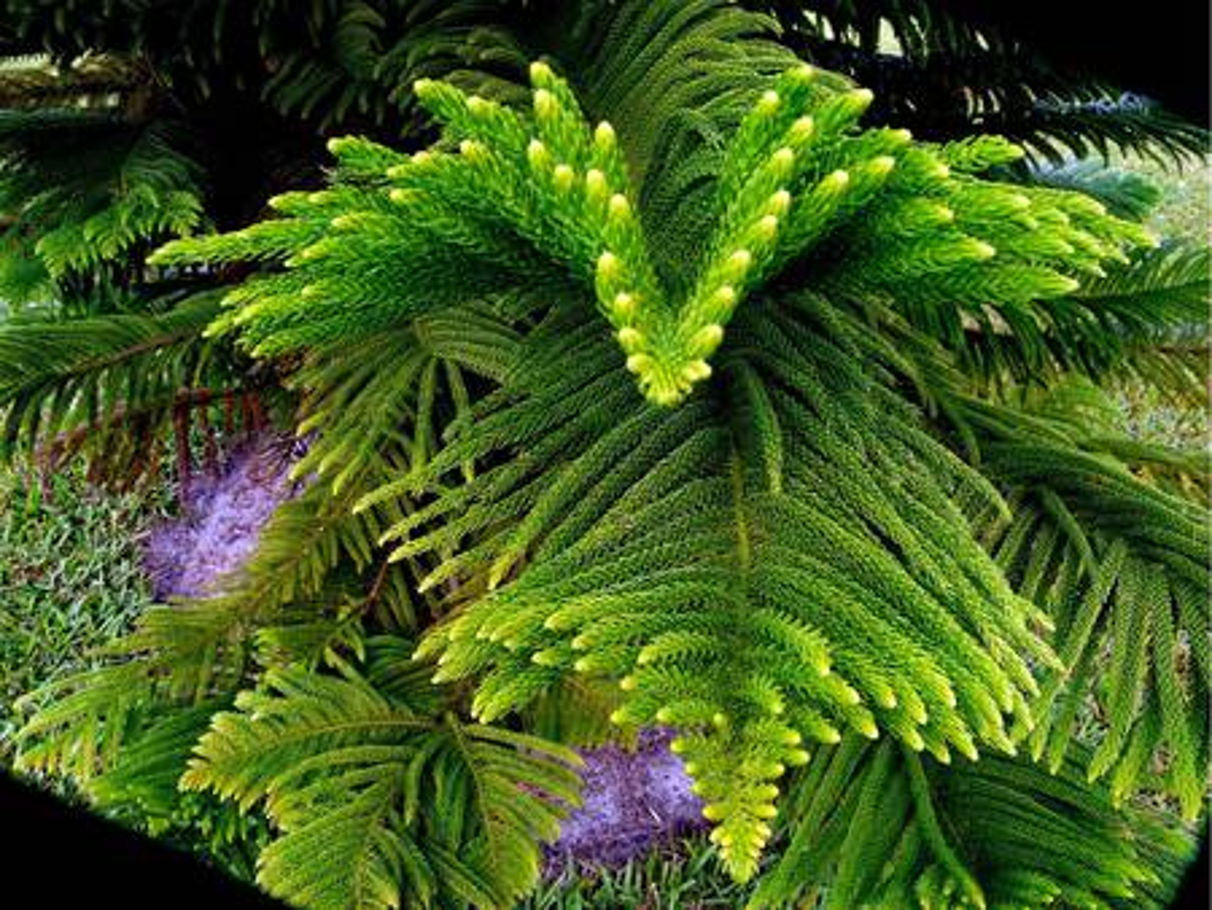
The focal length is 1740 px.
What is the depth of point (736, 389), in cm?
99.9
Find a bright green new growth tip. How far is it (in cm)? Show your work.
Location: (604, 224)
Opposite edges: (160, 257), (1146, 232)
Size in pixels = √((1146 - 160)² + (257 - 232)²) = 986 px
Real size ≈ 50.0 cm
Depth = focal length × real size / size in pixels = 1740 × 50.0 / 986 = 88.2 cm
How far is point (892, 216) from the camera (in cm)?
87.5
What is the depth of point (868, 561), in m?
0.92
